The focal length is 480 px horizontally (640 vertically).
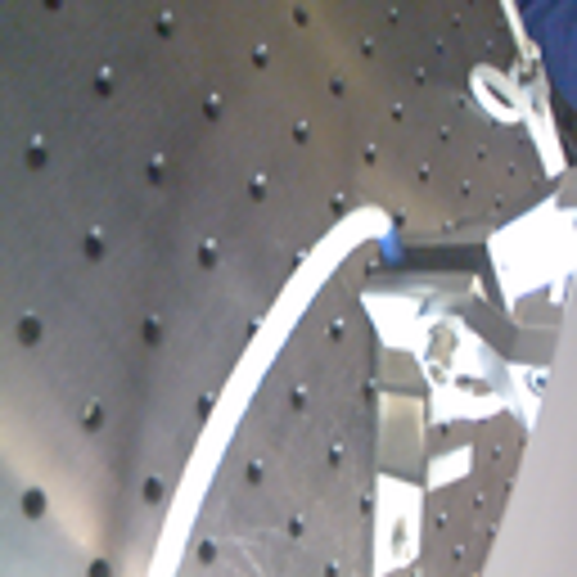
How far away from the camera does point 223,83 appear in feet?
0.46

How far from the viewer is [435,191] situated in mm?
200

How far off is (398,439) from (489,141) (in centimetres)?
13.2

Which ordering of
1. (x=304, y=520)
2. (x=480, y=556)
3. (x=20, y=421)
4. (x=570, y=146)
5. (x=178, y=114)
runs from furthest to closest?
(x=570, y=146) → (x=480, y=556) → (x=304, y=520) → (x=178, y=114) → (x=20, y=421)

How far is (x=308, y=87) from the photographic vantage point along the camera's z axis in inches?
6.26

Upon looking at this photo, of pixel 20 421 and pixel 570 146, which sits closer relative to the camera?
pixel 20 421

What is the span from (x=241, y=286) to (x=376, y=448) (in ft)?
0.23

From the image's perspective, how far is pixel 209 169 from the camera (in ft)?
0.45

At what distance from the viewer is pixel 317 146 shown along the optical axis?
16.1 cm

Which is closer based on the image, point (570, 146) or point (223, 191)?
point (223, 191)

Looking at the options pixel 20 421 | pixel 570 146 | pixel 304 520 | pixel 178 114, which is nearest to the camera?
pixel 20 421

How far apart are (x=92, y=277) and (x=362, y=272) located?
0.313ft

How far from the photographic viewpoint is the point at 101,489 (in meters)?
0.12

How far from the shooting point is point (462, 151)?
0.702ft

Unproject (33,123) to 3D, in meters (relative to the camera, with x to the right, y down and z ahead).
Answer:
(-0.063, -0.032, 0.107)

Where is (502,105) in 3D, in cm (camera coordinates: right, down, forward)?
(11.9, -7.7, 23.9)

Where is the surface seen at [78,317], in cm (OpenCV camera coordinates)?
(-5.2, 0.5, 11.4)

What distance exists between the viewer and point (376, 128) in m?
0.18

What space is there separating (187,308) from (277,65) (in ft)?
0.22

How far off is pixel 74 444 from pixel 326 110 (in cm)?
11.5

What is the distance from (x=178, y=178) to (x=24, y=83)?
4.6 cm

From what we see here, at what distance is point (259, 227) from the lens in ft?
0.48

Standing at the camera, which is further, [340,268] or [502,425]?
[502,425]
